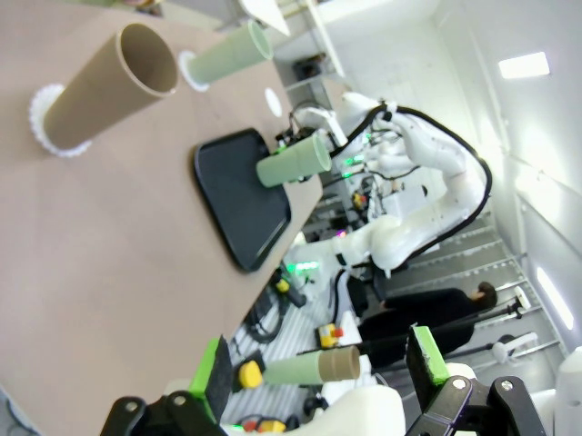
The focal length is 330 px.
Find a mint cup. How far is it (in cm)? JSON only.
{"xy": [306, 158], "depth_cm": 74.6}
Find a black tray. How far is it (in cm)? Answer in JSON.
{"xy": [251, 213], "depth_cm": 71.0}
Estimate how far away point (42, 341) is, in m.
0.25
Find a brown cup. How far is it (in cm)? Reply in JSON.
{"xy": [120, 70], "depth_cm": 23.3}
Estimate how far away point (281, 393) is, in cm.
88.8
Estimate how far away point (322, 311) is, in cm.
134.1
